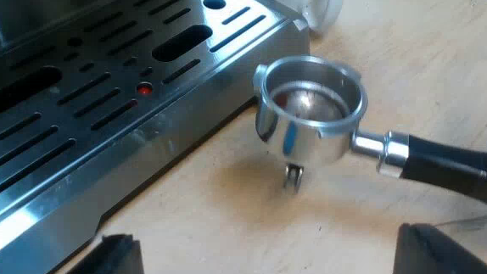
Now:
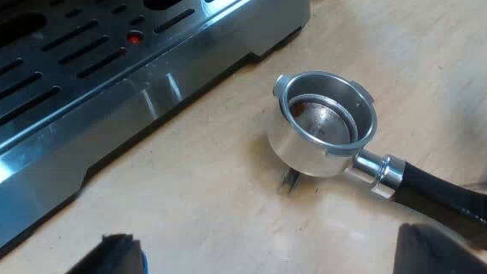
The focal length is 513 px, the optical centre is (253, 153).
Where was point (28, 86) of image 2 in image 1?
[46, 139]
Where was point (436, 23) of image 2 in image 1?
[433, 59]
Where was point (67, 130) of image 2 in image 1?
[82, 180]
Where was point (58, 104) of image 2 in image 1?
[73, 156]
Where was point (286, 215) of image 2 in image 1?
[291, 253]
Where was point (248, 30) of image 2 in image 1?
[251, 76]
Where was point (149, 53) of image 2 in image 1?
[158, 103]
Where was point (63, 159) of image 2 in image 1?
[78, 208]
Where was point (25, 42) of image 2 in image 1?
[42, 97]
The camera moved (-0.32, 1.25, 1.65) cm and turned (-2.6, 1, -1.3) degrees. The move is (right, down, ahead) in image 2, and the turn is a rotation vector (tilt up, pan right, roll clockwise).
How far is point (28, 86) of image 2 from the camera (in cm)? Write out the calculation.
Same point in image 1: (46, 139)
Lens distortion: small
With the camera's turn undone = (46, 139) rotated by (2.6, -1, 1.3) degrees = (36, 111)
Parallax in y = 111 − 86 = 25 px
Pixels from centre = 111 − 153 = -42 px
Depth = (focal length × move down − pixels from centre × move ahead) ÷ parallax = (513 × 1.25 − (-42) × 1.65) ÷ 25 = (641.25 − (-69.3)) ÷ 25 = 710.55 ÷ 25 = 28.4 cm
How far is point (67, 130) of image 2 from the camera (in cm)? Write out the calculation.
Same point in image 1: (82, 180)
Lens distortion: small
With the camera's turn undone = (82, 180) rotated by (2.6, -1, 1.3) degrees = (72, 153)
Parallax in y = 153 − 130 = 23 px
Pixels from centre = 153 − 153 = 0 px
Depth = (focal length × move down − pixels from centre × move ahead) ÷ parallax = (513 × 1.25 − 0 × 1.65) ÷ 23 = (641.25 − 0) ÷ 23 = 641.25 ÷ 23 = 27.9 cm
